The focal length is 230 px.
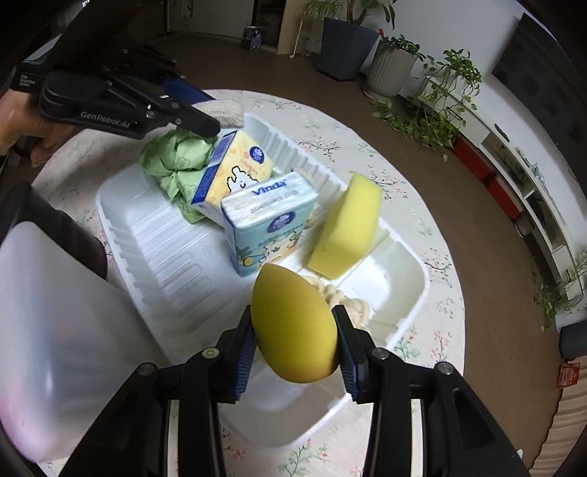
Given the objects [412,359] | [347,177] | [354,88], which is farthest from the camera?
[354,88]

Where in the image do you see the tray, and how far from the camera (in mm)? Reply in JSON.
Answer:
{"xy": [154, 252], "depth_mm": 168}

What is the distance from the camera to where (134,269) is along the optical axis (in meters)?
0.139

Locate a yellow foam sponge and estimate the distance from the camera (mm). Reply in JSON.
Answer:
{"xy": [347, 226], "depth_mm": 134}

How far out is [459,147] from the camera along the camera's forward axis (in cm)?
114.0

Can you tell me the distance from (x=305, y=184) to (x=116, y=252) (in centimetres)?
14.6

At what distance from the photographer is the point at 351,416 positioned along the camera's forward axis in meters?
0.141

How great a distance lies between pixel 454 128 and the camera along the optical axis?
981 millimetres

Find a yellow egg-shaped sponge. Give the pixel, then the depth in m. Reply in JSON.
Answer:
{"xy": [293, 326], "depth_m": 0.091}

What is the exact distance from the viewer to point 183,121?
130mm

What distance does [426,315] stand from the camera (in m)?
0.187

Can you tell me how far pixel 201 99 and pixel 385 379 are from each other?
0.749ft

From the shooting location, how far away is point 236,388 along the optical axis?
66 millimetres

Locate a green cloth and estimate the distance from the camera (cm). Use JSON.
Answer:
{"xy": [172, 157], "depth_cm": 15.1}

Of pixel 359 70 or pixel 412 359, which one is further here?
pixel 359 70

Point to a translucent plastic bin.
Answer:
[62, 323]

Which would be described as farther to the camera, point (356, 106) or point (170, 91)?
point (356, 106)

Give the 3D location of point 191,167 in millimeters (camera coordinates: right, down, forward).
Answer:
(-84, -71, 161)

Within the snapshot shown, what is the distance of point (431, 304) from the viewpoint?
193mm

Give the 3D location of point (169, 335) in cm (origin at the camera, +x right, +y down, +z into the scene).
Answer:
(-8.2, 5.3, 12.5)

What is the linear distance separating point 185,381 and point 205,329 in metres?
0.097

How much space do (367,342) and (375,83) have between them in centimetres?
173.7
